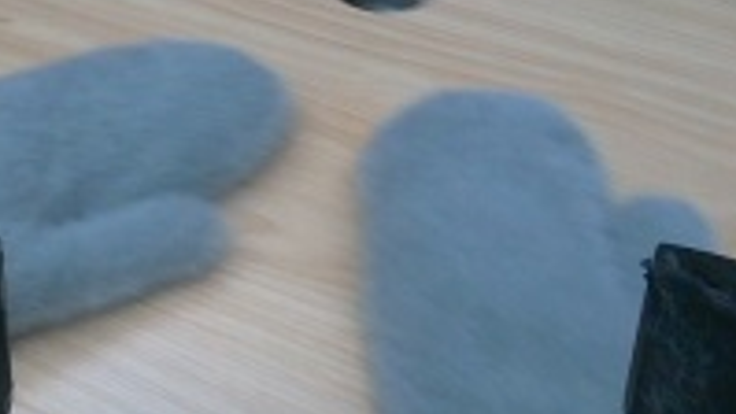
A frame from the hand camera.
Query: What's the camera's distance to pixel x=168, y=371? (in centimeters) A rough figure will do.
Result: 23 cm
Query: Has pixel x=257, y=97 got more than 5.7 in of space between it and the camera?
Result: yes
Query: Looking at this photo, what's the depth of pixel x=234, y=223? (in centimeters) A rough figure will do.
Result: 28 cm
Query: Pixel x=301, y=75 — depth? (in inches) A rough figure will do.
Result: 13 in
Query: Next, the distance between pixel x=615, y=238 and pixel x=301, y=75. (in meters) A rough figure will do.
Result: 0.15 m
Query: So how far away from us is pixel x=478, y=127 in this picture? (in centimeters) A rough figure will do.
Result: 27 cm
